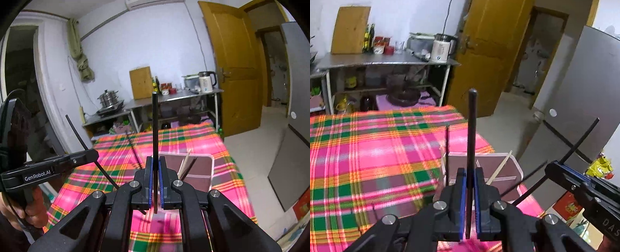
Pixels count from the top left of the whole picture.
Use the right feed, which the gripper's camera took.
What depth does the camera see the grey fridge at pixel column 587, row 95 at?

Roughly 0.811 metres.

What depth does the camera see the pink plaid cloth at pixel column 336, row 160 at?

Roughly 0.337 metres.

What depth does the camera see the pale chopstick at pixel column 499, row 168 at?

Roughly 0.270 metres.

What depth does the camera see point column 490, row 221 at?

Roughly 0.069 metres.

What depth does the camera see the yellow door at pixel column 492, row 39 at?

Roughly 1.541 metres.

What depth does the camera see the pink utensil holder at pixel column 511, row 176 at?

Roughly 0.317 metres.

